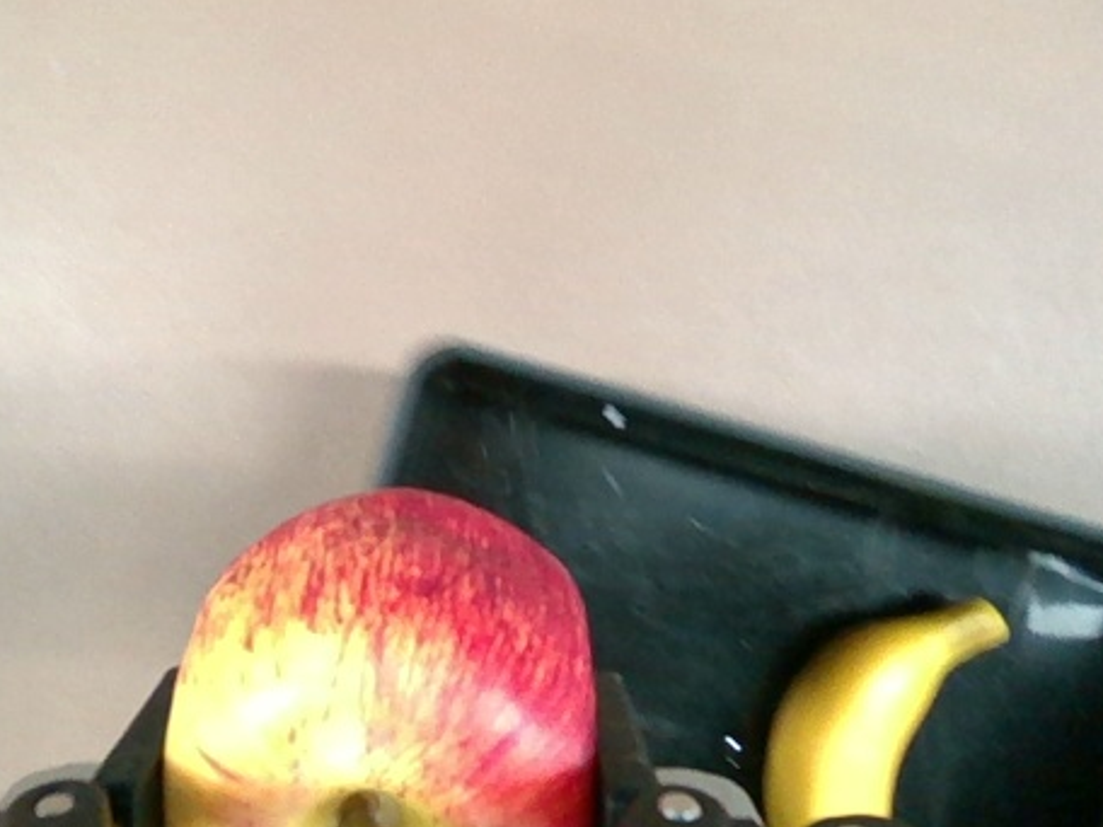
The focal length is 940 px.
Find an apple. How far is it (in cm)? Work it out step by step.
Position in the image: (380, 743)
Edge pixels: (168, 725), (593, 725)
Size in pixels = 593 − 168 = 425 px
True size ≈ 5.7 cm
Distance = focal length × true size ÷ size in pixels = 940 × 5.7 ÷ 425 = 12.6 cm
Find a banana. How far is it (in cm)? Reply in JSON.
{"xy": [847, 719], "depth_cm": 32.7}
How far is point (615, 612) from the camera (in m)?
0.36
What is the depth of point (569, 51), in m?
0.36
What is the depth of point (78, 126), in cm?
35.9
